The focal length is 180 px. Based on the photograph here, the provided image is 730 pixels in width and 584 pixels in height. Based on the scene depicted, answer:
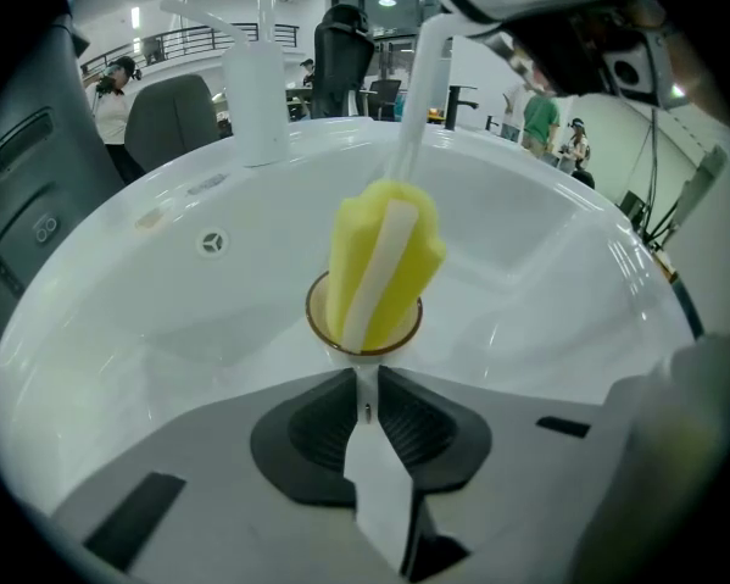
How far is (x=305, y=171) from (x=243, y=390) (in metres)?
0.237

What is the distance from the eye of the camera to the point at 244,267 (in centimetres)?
15.7

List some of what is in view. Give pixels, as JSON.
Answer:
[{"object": "small clear cup", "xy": [402, 338]}]

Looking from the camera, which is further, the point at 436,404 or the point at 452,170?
the point at 452,170

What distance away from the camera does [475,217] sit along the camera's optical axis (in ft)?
0.760

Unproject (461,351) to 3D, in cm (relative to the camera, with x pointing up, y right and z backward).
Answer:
(-7.0, 11.0, -19.3)

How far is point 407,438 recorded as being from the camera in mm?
81

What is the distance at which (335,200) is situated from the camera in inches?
8.21

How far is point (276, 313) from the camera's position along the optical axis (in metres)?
0.201

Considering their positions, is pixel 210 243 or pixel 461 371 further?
pixel 461 371

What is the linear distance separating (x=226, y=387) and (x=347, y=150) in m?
0.299

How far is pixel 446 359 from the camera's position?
188 mm

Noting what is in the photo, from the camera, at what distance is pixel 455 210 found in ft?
0.796

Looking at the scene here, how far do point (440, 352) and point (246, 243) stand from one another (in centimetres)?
22.9

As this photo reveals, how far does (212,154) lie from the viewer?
0.137 m

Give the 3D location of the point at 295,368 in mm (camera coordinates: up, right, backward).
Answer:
(-83, -74, -183)

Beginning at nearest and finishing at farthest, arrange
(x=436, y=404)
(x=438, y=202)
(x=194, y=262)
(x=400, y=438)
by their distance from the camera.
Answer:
(x=436, y=404) → (x=400, y=438) → (x=194, y=262) → (x=438, y=202)

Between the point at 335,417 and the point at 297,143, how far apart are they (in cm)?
27.4
